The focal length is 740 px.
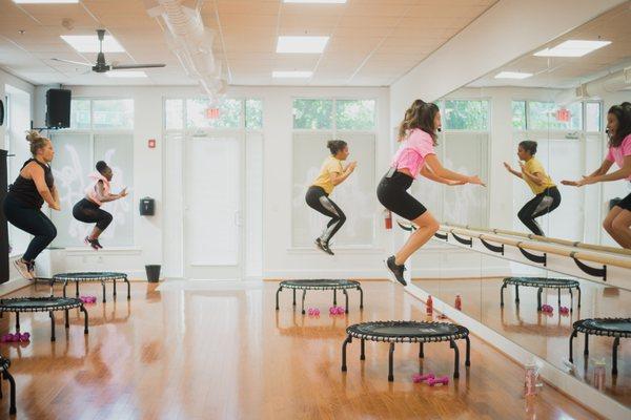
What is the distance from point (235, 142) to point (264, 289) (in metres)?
2.73

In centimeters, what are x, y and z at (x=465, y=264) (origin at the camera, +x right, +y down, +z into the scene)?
(168, 61, 834)

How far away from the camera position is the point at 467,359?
20.2 ft

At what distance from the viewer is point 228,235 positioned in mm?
12617

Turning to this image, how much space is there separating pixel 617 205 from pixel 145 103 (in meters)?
9.20

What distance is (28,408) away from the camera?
4.95 m

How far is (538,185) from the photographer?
6199 millimetres

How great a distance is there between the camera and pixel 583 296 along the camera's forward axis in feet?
17.5

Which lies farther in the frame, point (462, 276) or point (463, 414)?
point (462, 276)

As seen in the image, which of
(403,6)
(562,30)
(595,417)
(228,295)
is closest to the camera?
(595,417)

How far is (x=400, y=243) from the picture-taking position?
1207 cm

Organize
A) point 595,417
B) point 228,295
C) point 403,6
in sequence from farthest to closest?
1. point 228,295
2. point 403,6
3. point 595,417

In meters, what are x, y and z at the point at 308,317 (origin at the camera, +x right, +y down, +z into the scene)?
(-0.08, 1.26, 8.70)

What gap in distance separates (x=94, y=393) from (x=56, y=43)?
17.0 feet

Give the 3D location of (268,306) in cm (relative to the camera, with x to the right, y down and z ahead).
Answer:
(-61, 125, 966)

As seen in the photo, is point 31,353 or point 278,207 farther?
point 278,207

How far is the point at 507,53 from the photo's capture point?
22.9 feet

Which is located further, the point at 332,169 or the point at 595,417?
the point at 332,169

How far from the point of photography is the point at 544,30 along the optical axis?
6.11 m

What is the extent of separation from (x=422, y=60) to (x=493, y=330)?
14.6 ft

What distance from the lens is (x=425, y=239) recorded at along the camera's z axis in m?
5.35

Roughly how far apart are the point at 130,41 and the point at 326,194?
304 centimetres

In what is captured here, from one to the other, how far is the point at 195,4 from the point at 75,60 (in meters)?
4.79
